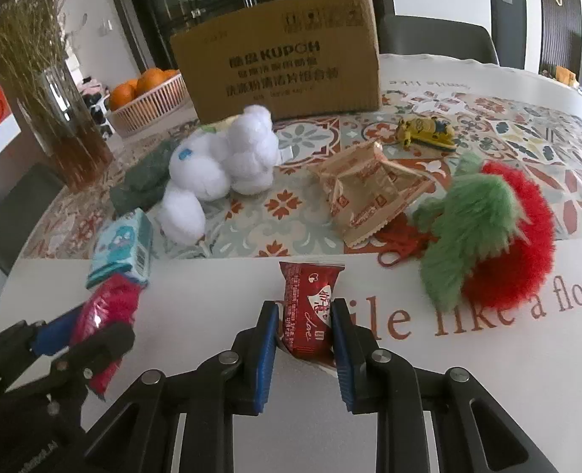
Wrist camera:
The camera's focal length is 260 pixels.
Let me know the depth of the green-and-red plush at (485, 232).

0.087 m

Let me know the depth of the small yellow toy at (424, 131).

0.193 m

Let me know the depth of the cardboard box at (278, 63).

0.240 m

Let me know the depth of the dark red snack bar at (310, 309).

0.109 m

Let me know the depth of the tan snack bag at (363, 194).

0.157 m

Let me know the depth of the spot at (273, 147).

0.182 m

